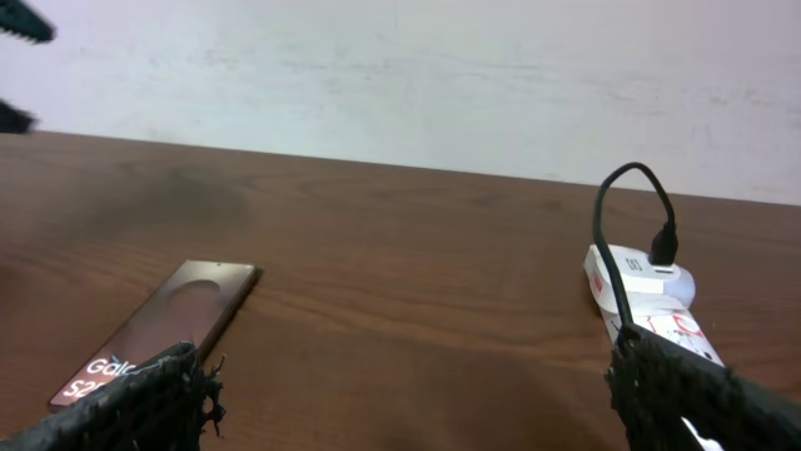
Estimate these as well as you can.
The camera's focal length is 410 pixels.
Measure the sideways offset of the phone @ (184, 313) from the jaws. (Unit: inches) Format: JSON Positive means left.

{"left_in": 6.8}

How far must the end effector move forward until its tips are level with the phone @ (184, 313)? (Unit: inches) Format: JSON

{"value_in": 7.6}

